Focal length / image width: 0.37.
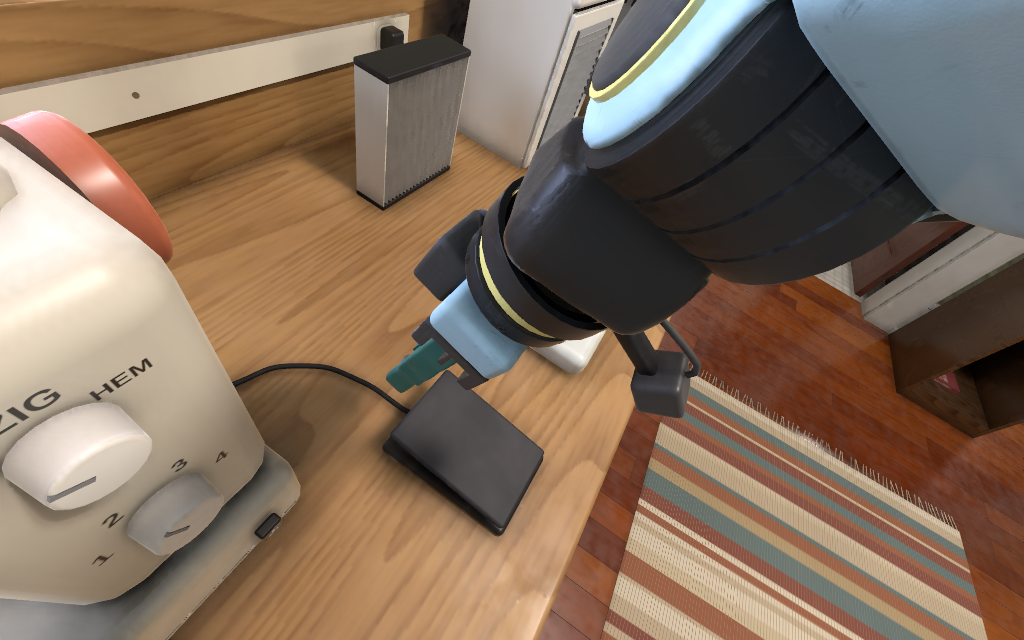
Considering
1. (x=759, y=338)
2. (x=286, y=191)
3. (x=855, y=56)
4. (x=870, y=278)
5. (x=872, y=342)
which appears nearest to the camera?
(x=855, y=56)

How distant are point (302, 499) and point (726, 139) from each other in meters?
0.37

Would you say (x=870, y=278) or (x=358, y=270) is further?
(x=870, y=278)

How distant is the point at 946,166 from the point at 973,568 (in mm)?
2192

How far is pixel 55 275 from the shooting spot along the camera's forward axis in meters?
0.11

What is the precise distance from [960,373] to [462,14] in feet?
8.73

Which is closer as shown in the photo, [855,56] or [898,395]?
[855,56]

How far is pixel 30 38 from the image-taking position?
12.34 inches

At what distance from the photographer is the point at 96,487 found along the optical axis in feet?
0.42

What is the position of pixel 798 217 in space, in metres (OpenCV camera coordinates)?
(0.063, -0.022, 0.089)

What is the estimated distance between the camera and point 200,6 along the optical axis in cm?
39.4

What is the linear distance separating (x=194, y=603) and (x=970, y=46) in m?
0.39

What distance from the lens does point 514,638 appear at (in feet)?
1.03

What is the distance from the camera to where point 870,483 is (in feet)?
4.88

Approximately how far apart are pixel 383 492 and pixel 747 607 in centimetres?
124.1

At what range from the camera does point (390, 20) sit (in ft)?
1.93

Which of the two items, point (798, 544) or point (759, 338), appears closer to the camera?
point (798, 544)

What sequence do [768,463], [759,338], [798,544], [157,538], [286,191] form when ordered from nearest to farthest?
[157,538], [286,191], [798,544], [768,463], [759,338]

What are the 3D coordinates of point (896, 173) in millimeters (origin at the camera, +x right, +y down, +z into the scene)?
(78, -30, 83)

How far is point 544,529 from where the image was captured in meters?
0.37

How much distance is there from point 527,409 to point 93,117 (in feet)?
1.59

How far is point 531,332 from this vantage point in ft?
0.54

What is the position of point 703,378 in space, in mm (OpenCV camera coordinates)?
(738, 225, 1570)
